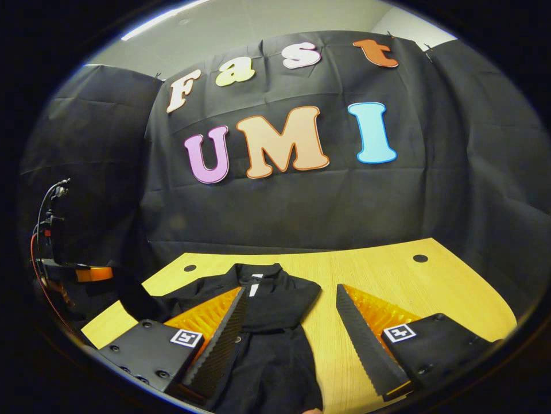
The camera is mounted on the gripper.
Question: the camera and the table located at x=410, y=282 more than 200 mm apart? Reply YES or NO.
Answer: YES.

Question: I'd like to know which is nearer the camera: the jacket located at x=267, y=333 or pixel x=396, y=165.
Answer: The jacket located at x=267, y=333.

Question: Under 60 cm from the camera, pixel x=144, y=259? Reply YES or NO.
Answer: NO.

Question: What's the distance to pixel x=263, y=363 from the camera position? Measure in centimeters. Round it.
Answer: About 22 cm.

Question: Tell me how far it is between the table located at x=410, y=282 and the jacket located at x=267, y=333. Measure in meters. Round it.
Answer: About 0.40 m.

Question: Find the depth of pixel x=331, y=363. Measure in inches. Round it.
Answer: About 8 in.

